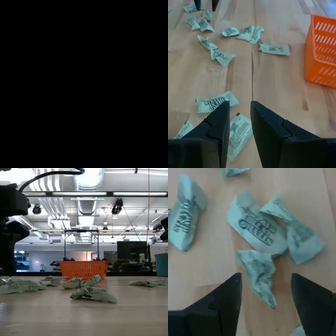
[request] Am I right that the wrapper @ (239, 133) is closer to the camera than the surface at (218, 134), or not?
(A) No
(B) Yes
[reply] A
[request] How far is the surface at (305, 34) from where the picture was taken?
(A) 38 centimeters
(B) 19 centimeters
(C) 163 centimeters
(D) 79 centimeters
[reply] A
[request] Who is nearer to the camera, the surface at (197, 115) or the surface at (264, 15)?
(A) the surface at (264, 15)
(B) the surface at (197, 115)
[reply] B
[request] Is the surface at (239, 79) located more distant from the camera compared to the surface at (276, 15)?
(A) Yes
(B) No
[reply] B
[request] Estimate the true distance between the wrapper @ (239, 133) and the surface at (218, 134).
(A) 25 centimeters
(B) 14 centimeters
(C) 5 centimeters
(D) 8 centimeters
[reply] B
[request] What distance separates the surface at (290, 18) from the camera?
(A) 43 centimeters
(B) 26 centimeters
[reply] A
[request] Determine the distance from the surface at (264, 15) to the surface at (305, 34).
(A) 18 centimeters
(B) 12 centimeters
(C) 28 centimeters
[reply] B
